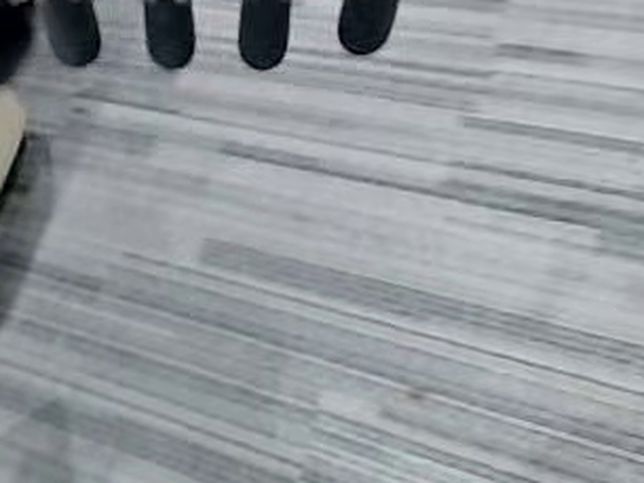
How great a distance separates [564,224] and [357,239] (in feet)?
0.583

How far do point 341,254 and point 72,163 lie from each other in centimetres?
31.5

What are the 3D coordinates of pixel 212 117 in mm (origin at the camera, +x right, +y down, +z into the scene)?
(-119, -135, 706)

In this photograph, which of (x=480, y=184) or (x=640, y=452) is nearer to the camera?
(x=640, y=452)

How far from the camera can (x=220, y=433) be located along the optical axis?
0.590 m

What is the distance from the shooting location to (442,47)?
700mm

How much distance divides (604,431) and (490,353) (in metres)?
0.095

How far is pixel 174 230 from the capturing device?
0.662m

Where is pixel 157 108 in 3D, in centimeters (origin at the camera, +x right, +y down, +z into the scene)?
(-18.3, -14.9, 71.9)

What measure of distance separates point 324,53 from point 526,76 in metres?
0.204

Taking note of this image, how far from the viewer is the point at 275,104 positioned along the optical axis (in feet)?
2.305

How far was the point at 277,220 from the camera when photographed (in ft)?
2.143

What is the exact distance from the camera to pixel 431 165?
25.83 inches

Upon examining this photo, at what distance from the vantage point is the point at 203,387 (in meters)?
0.605

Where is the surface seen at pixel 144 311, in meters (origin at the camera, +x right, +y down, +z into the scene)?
(-0.171, 0.068, 0.636)

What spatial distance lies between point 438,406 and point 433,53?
0.348 meters

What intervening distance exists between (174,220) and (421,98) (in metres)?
0.279

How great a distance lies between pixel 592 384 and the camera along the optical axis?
57.9 centimetres

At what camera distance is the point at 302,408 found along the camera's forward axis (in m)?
0.591
